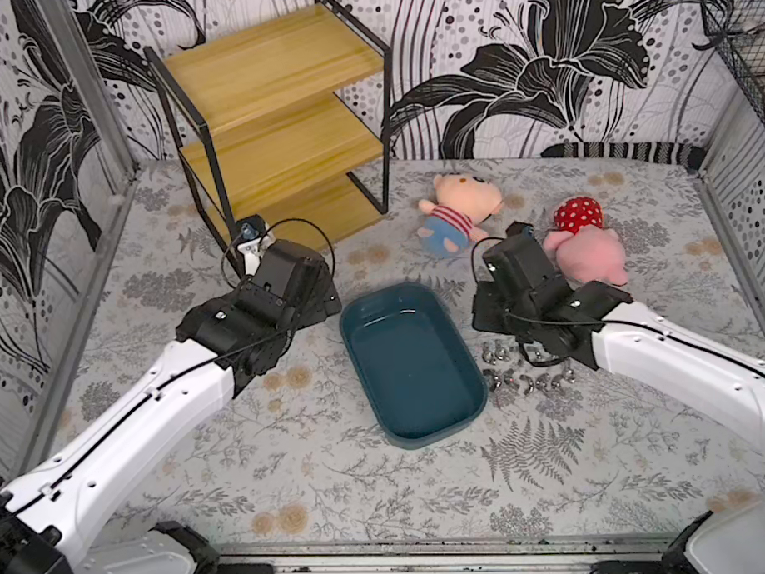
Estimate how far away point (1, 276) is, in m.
0.877
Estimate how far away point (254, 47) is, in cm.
92.7
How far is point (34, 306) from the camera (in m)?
0.961
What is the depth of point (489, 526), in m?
0.807
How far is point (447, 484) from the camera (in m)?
0.843
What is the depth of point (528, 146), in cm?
125.0
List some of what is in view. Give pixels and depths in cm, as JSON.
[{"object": "steel wing nut on mat", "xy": [496, 355], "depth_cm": 96.2}, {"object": "teal plastic storage tray", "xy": [423, 386], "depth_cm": 92.8}, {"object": "wooden three-tier shelf", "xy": [285, 117], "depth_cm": 108.4}]
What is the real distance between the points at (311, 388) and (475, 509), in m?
0.292
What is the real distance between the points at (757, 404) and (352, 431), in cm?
56.7
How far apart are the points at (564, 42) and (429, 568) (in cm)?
85.8
